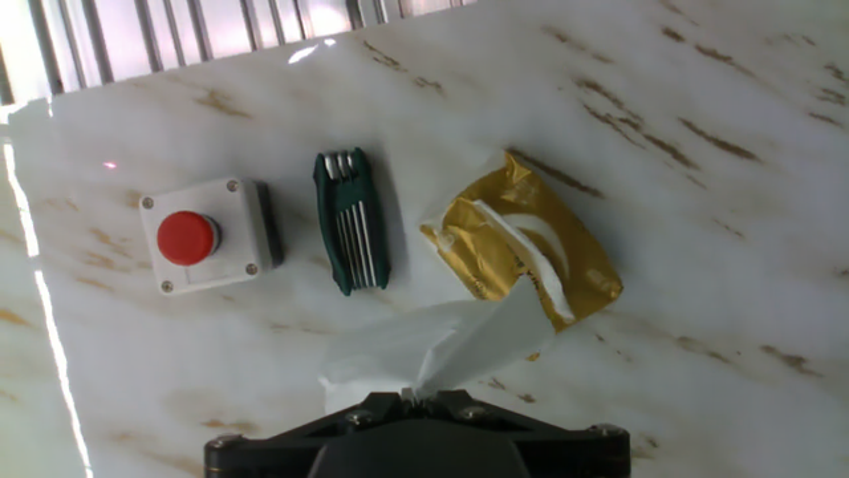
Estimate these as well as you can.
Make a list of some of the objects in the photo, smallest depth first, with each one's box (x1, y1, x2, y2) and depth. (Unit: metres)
1. red emergency stop button: [157, 211, 219, 267]; 0.376 m
2. gold tissue packet: [421, 151, 622, 332]; 0.414 m
3. green hex key set: [313, 147, 390, 296]; 0.454 m

